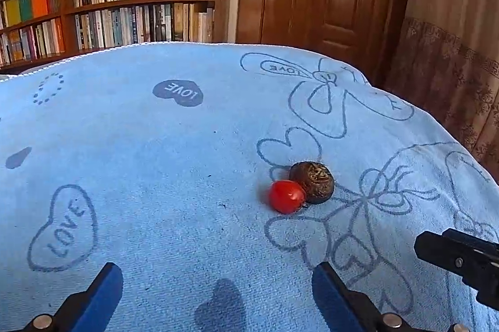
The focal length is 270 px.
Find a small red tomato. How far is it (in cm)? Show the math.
Location: (287, 196)
Edges: (269, 197), (305, 197)
Span in pixels = 305 - 269 = 36 px
True span ≈ 2.8 cm
Distance = focal length * true span / span in pixels = 270 * 2.8 / 36 = 21.0 cm
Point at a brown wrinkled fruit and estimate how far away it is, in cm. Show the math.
Location: (314, 177)
Edges: (299, 162), (328, 199)
Span in pixels = sqrt((328 - 299)^2 + (199 - 162)^2) = 47 px
True span ≈ 3.9 cm
Distance = focal length * true span / span in pixels = 270 * 3.9 / 47 = 22.4 cm
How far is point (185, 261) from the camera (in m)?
0.173
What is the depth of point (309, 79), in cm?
40.6
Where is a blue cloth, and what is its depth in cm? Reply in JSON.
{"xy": [143, 159], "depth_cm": 23.8}
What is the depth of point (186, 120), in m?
0.286
